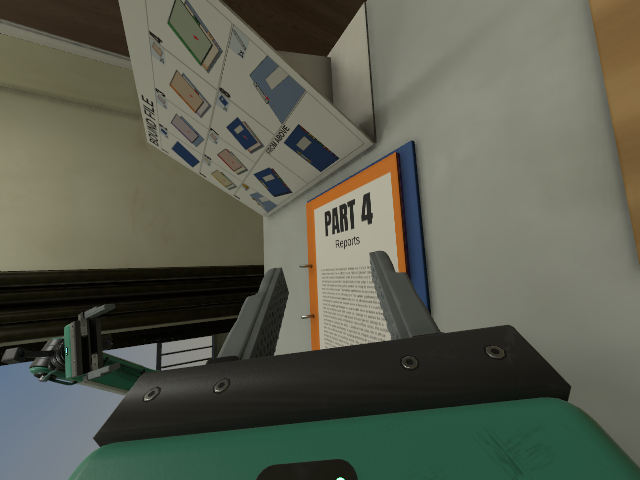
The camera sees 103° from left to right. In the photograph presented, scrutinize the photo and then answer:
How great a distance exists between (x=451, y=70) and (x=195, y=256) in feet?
5.17

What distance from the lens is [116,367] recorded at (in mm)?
511

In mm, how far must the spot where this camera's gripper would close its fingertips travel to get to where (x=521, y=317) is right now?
136

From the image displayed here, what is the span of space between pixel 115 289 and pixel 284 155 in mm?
1260

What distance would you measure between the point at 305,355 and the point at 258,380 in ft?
0.05

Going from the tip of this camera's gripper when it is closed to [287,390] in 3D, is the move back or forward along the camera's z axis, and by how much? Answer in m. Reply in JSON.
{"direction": "back", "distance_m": 0.099}

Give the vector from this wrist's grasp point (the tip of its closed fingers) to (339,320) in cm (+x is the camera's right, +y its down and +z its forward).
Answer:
(2.1, 8.7, 18.2)

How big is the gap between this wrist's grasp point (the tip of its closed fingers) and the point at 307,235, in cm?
27.6

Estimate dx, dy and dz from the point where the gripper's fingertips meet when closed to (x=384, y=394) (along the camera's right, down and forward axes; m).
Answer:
(0.010, 0.014, -0.105)

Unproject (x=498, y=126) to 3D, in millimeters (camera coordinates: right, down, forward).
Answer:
(132, -84, 189)

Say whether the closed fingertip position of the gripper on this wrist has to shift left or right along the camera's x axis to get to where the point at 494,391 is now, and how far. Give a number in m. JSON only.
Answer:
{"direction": "right", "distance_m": 0.032}

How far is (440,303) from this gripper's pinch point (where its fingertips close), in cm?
12.5

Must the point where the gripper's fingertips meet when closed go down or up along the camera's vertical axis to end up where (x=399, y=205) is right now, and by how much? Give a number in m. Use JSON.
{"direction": "up", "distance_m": 0.056}

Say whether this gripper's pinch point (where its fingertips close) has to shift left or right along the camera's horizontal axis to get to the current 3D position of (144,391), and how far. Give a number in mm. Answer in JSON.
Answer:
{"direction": "left", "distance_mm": 55}

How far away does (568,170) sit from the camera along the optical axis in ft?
0.51

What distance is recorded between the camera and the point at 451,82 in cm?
22.3

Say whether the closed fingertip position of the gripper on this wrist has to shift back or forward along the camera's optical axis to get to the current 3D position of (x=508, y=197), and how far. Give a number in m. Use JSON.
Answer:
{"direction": "forward", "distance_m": 0.019}

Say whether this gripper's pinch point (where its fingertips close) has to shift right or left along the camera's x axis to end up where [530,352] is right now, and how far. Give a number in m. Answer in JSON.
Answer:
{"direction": "right", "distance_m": 0.045}

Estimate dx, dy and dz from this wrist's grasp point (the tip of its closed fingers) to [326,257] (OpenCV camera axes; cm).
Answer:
(0.5, 0.5, 21.6)

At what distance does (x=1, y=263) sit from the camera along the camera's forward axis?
1.14 m
